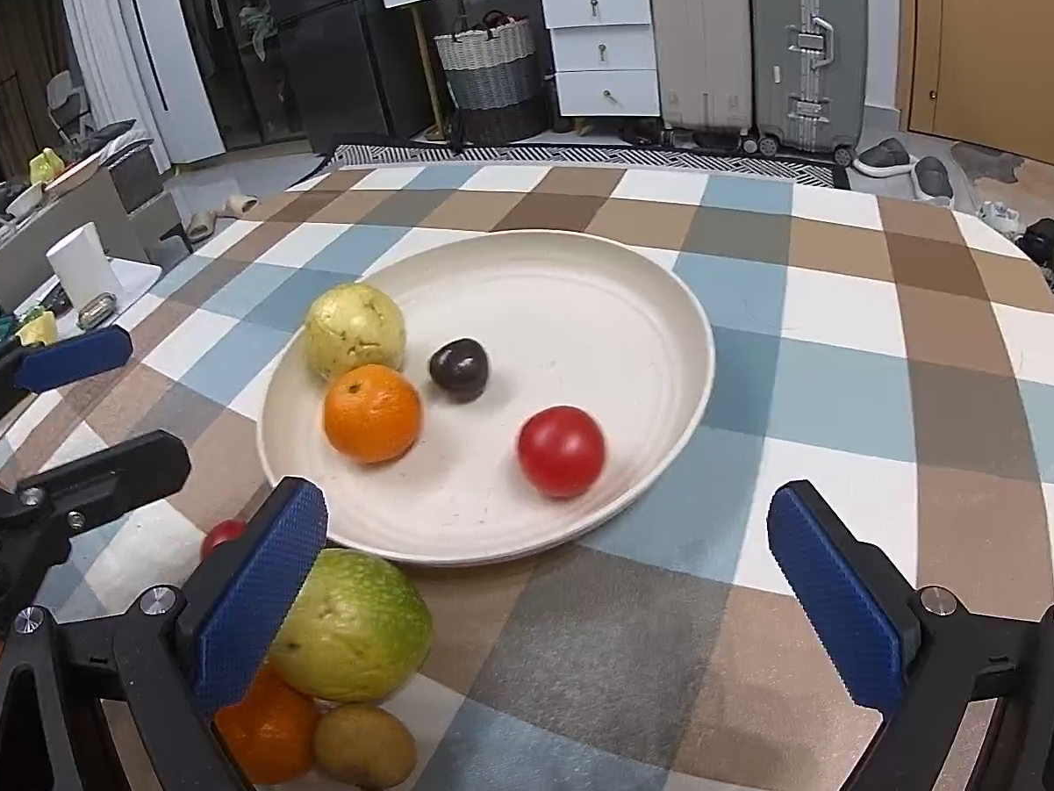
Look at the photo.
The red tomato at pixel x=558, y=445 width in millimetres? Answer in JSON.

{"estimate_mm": 29}

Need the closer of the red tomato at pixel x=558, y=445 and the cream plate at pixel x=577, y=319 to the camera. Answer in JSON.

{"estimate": "red tomato"}

